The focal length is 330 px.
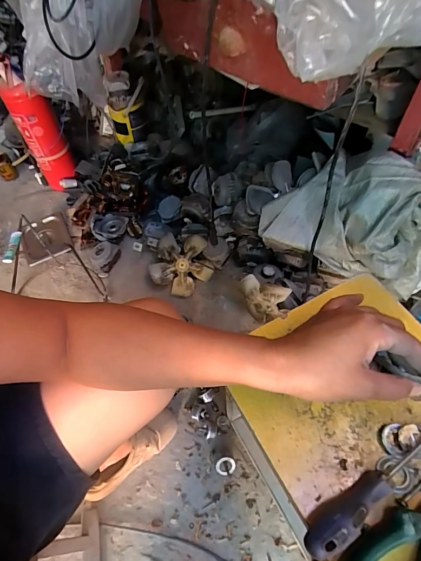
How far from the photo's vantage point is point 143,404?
0.37 m

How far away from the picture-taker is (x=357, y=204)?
0.74 meters

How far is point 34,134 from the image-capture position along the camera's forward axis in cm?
100.1

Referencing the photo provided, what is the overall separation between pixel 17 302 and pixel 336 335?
26.7 cm

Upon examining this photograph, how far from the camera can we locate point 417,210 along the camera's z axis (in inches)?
28.33

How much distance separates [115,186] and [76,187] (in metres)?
0.23

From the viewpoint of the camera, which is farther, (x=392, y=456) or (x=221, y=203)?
(x=221, y=203)

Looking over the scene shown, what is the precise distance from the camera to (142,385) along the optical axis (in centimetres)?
30.5

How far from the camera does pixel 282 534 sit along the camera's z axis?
66.0 cm

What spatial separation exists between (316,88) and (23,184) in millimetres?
1139

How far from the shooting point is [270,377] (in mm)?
275

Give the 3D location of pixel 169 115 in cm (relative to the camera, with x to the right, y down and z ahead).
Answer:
(-16.1, -61.7, 127.0)

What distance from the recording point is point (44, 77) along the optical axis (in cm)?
68.2

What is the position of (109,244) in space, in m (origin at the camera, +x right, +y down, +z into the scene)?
(-0.312, -0.108, 0.993)

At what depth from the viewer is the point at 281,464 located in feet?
1.14

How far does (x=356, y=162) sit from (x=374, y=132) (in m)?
0.29

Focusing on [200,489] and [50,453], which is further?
[200,489]

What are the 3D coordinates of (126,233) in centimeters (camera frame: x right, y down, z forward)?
(-27.4, -15.0, 106.5)

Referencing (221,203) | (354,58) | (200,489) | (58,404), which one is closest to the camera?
(58,404)

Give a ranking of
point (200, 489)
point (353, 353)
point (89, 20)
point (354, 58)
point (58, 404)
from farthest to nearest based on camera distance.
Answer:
point (200, 489), point (89, 20), point (354, 58), point (58, 404), point (353, 353)

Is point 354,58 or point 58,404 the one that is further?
point 354,58

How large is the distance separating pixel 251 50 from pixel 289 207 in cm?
34.9

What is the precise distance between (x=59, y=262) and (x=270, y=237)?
2.149 ft
